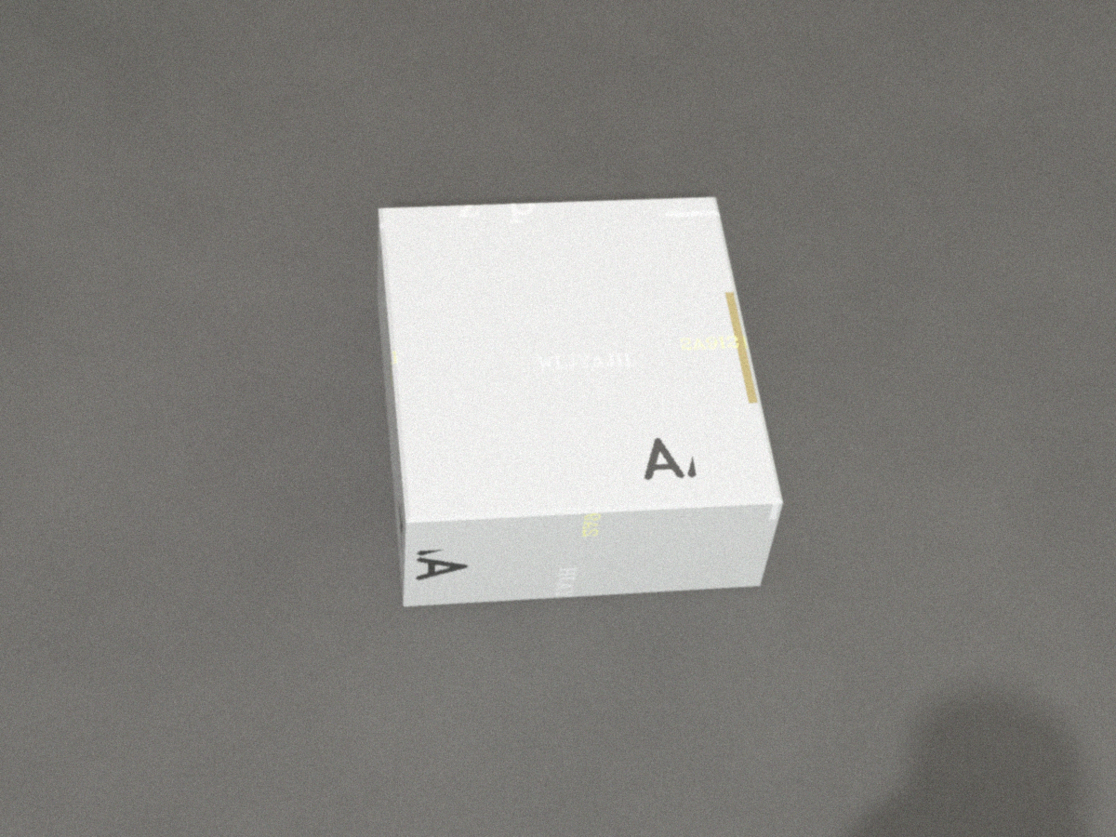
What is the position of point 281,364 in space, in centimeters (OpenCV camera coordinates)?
(-5.8, -1.1, 43.5)

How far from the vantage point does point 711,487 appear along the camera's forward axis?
0.39 meters

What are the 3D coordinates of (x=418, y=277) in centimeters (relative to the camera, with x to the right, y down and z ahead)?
(-2.8, -2.8, 41.3)

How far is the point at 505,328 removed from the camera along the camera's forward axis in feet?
1.33

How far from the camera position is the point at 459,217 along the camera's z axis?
16.68 inches

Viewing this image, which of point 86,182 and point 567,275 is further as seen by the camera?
point 86,182

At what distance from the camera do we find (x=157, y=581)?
400 millimetres

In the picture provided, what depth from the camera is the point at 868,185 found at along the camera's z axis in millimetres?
480

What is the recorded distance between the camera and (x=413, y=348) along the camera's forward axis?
402 millimetres

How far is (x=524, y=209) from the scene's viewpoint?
0.43 metres

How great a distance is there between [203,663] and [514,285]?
0.10 m

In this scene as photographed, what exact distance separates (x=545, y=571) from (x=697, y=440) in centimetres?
3.8

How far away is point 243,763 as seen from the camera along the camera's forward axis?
37.8cm

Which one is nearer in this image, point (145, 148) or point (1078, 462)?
point (1078, 462)

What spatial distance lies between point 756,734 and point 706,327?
0.08 m

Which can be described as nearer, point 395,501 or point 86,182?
point 395,501

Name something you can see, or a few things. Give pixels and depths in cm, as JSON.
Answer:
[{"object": "box", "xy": [570, 402], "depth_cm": 39.7}]

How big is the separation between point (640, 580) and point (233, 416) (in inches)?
3.57
